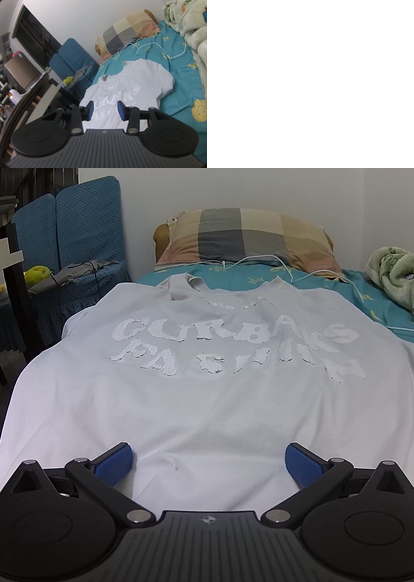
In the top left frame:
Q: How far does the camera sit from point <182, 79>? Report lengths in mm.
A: 271 mm.
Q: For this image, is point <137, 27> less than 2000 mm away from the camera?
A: Yep.
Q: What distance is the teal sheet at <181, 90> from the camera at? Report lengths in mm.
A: The teal sheet at <181, 90> sits about 250 mm away.
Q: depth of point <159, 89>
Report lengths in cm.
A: The camera is 27.4 cm from point <159, 89>.
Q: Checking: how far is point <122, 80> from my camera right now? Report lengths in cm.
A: About 51.1 cm from the camera.
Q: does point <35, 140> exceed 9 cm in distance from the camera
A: Nope.
